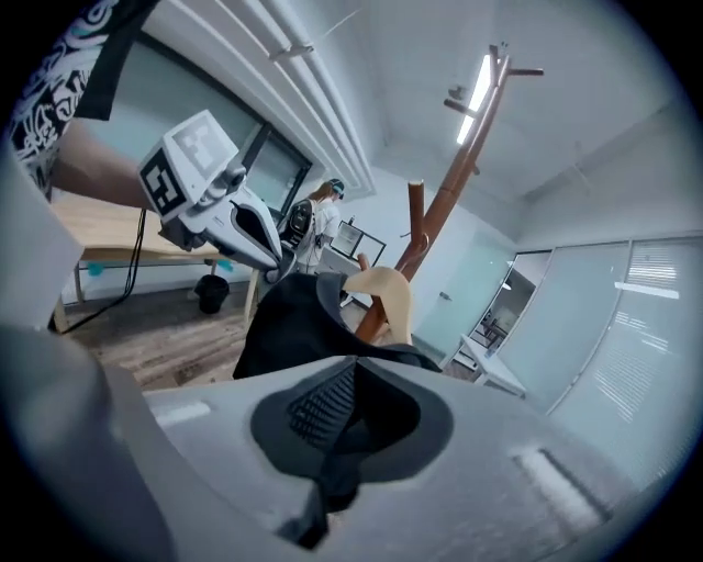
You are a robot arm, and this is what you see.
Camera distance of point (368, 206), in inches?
Around 112.6 inches
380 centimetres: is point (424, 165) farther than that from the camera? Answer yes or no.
No
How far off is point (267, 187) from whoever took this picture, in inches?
Around 73.0 inches
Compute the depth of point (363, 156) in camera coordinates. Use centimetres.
Around 181.1 centimetres
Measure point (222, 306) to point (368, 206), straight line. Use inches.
Around 105.2 inches
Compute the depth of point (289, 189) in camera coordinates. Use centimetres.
Around 221.3 centimetres
